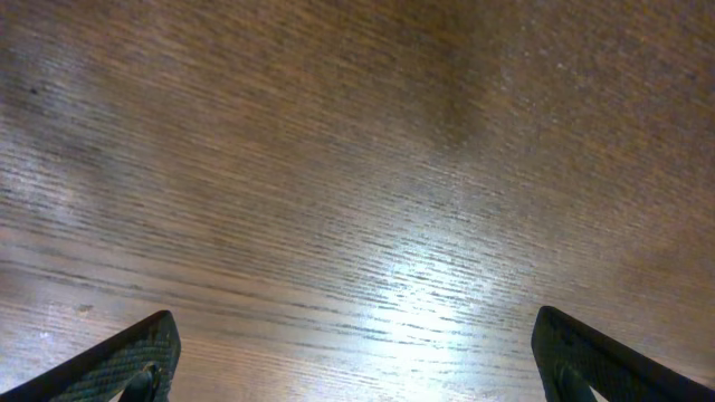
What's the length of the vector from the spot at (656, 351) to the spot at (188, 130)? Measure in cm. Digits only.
21.9
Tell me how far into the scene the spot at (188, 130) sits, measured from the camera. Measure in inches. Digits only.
4.0
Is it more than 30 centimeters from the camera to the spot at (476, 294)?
no
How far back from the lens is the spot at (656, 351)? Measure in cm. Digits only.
16.9
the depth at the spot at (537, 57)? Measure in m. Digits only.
0.100
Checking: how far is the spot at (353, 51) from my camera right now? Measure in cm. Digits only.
9.6
